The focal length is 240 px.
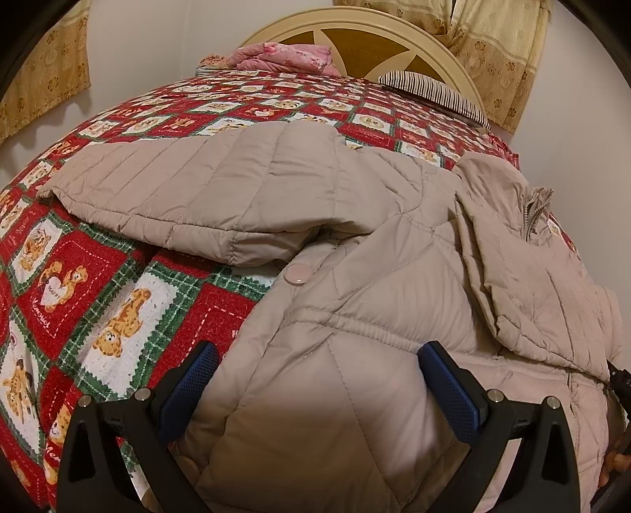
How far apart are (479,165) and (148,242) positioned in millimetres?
394

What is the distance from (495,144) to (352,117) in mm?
1367

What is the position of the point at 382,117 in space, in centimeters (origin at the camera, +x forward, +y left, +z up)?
(46.6, -15.2, 35.3)

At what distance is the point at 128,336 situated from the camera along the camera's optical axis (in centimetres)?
10.1

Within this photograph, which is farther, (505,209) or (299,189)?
(505,209)

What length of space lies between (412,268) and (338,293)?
5.0cm

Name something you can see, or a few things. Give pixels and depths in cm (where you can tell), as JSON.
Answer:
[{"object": "hood", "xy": [524, 257]}, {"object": "beige quilted coat", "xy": [355, 315], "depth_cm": 9.7}, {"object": "rounded headboard", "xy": [355, 35]}, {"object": "striped pillow", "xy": [429, 92], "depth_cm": 90.4}, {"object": "round button", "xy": [296, 274], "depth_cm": 11.6}]

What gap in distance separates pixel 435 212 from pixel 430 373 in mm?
139

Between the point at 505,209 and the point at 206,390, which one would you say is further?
the point at 505,209

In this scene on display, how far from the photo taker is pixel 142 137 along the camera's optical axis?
258mm

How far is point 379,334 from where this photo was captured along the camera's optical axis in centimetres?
9.6

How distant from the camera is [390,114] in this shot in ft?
1.708

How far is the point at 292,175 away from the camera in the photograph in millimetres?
144

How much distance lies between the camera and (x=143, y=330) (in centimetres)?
10.5

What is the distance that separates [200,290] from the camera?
0.415ft

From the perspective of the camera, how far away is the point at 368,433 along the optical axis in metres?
0.069

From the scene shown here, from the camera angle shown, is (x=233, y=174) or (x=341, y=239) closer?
(x=341, y=239)

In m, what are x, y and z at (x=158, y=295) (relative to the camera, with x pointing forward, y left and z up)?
(0.119, 0.091, -0.014)
